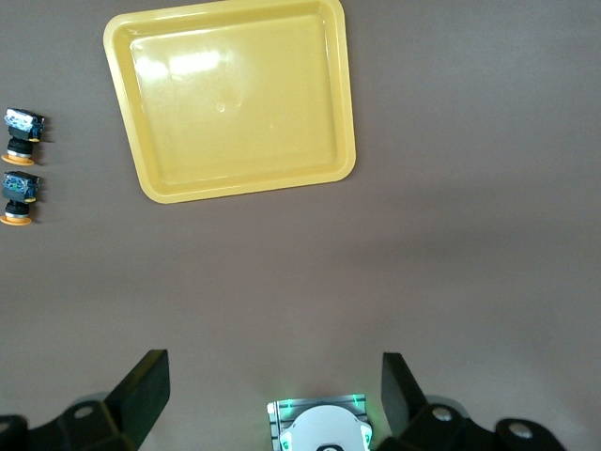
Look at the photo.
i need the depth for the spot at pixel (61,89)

approximately 0.536 m

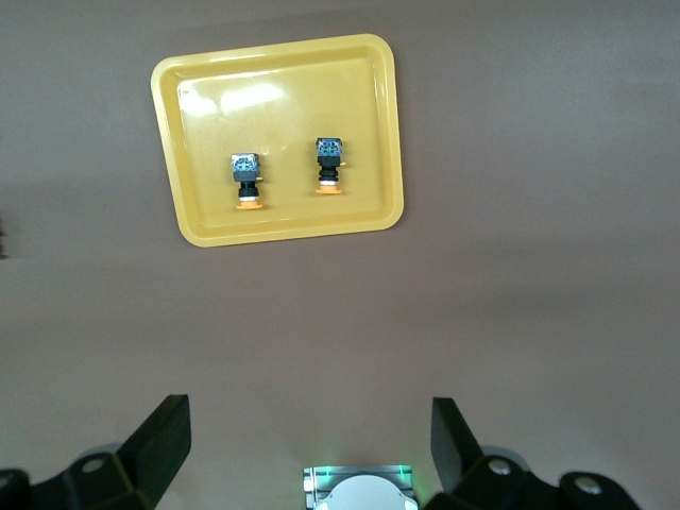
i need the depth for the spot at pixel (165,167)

approximately 0.617 m

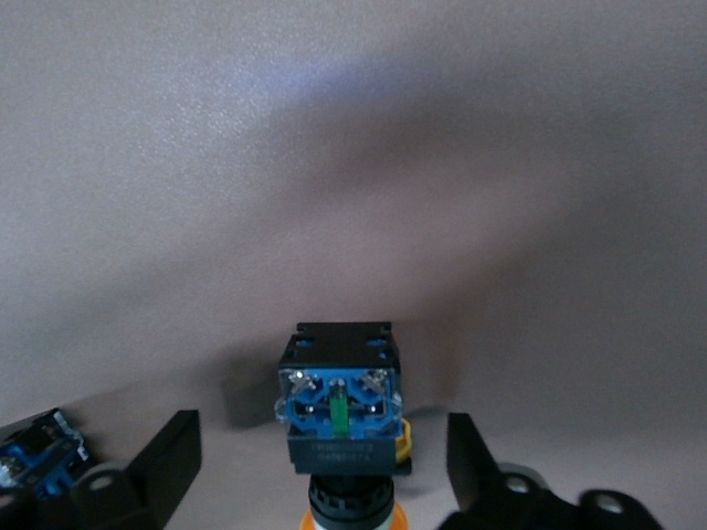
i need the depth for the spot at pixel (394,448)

approximately 0.124 m

